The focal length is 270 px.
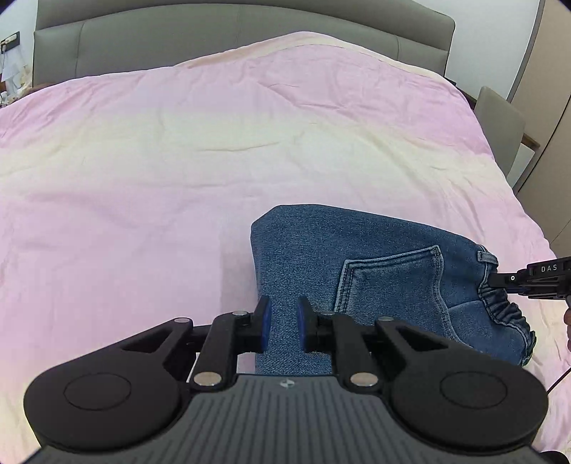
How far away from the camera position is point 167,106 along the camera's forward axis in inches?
16.55

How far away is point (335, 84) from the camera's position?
21.52 inches

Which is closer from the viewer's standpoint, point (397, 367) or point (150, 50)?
point (397, 367)

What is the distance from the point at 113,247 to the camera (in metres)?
0.23

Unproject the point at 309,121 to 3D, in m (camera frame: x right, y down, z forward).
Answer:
(0.039, -0.211, 0.449)

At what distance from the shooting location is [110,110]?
40.3 centimetres

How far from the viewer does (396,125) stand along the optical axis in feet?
1.66

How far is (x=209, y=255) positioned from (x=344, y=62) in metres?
0.64

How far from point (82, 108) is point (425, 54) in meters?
1.16

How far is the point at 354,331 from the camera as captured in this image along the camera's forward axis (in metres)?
0.09

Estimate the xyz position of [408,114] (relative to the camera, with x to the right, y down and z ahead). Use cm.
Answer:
(29.2, -29.5, 54.0)

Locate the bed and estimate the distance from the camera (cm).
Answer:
(178, 161), 32.8 cm

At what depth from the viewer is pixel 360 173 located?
37.5cm

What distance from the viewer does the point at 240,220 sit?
28.1cm

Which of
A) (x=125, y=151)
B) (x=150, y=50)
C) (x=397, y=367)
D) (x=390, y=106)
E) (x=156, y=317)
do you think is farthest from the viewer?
(x=150, y=50)

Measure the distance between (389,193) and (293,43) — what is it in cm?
58.2

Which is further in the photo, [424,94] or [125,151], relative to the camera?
[424,94]

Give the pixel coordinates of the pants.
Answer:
(385,271)

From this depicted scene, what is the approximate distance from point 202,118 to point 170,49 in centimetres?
72.3
